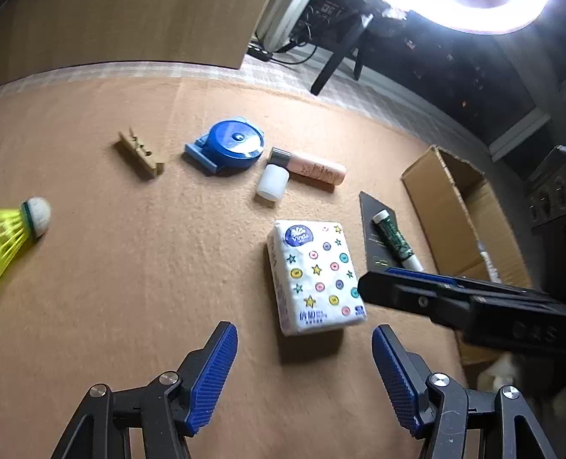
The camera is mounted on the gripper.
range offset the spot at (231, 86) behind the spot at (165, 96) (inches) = 1.8
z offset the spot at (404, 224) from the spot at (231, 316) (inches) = 4.6
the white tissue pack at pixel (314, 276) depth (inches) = 6.5
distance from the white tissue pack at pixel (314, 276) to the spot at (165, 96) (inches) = 9.8
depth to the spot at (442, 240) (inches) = 10.1
